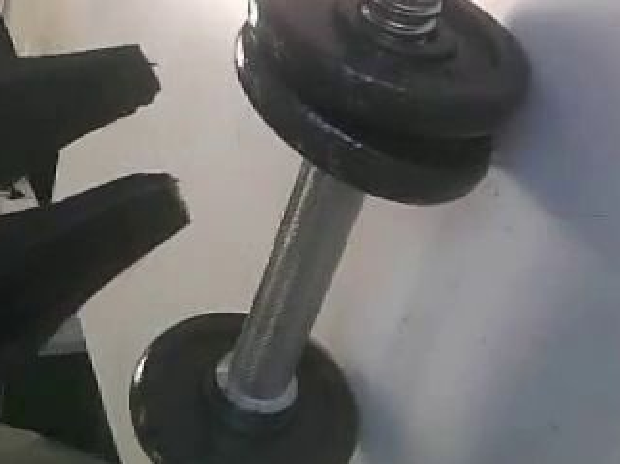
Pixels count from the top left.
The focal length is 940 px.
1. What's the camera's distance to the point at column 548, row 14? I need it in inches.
11.2
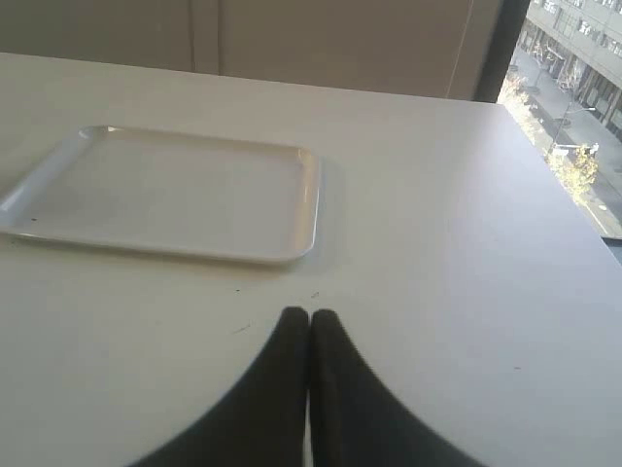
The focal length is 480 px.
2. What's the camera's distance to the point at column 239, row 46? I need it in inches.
33.2
